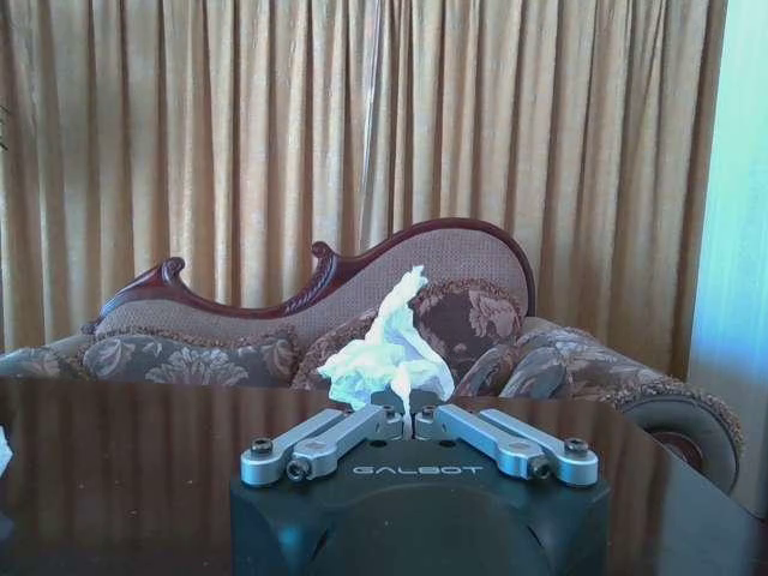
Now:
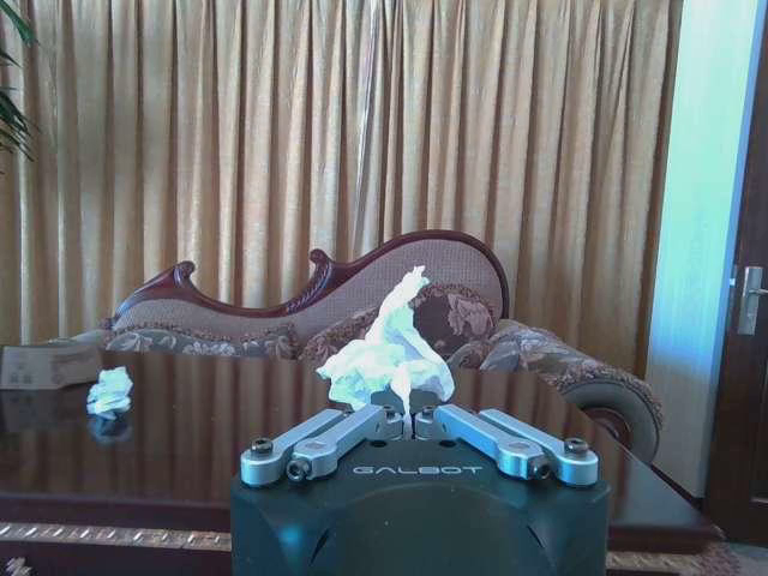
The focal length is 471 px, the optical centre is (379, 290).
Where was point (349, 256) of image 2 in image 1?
[356, 249]
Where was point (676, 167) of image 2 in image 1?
[724, 142]
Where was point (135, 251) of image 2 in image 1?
[124, 247]
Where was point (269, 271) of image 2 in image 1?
[269, 267]
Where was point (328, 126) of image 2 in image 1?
[330, 106]
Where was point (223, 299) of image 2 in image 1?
[219, 298]
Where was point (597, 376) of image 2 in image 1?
[660, 392]
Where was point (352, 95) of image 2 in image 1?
[356, 72]
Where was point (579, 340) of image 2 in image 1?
[608, 337]
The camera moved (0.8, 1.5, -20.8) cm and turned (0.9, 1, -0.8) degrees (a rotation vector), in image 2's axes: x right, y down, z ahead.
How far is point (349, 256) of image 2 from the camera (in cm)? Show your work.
Match in image 1: (356, 249)
Lens distortion: small
Corrected for the turn = (356, 249) rotated by (-0.9, -1, 0.8) degrees = (348, 256)
Parallax in x = 348 - 349 = -1 px, too small to triangulate
Depth: about 247.5 cm
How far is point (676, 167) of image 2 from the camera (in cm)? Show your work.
Match in image 1: (724, 142)
Lens distortion: small
Corrected for the turn = (724, 142) rotated by (-0.9, -1, 0.8) degrees = (712, 157)
Parallax in x = 712 - 676 = 36 px
Pixels from centre = 712 - 379 = 333 px
Depth = (focal length * move right - pixels from centre * move ahead) / parallax = (471 * 0.8 - 333 * (-20.8)) / 36 = (376.8 - (-6926.4)) / 36 = 7303.2 / 36 = 202.9 cm
